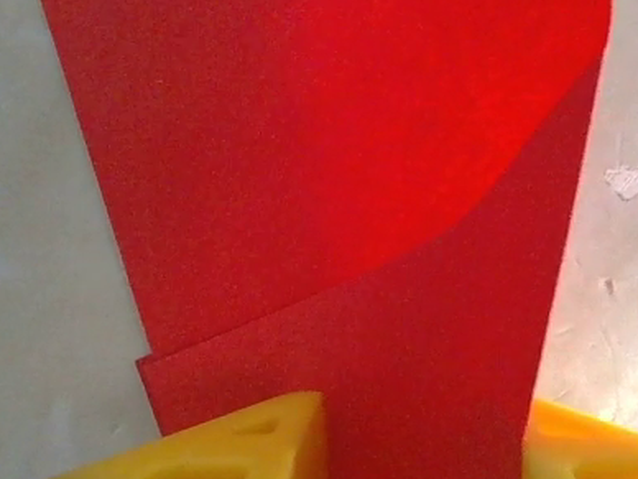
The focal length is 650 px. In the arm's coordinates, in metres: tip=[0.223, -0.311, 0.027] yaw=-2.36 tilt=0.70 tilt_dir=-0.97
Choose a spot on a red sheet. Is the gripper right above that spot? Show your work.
Red sheet: pixel (351, 102)
Where the gripper would land: (402, 419)
Offset right in the picture ≈ -0.009 m
Offset up in the picture ≈ 0.053 m
Picture right, in the arm's axes = (cos(yaw), sin(yaw)) = (cos(-2.36), sin(-2.36)) = (-0.710, -0.704)
Picture up, in the arm's axes = (-sin(yaw), cos(yaw)) = (0.704, -0.710)
Move = offset right * picture right + offset up * picture up = -0.009 * (-0.710, -0.704) + 0.053 * (0.704, -0.710) = (0.044, -0.031) m
Target = tip + move = (0.223, -0.311) + (0.044, -0.031) = (0.267, -0.342) m
Length of the move = sqrt(0.044^2 + (-0.031)^2) = 0.054 m
Lined up (within 0.02 m)? 0.054 >= 0.02, so no
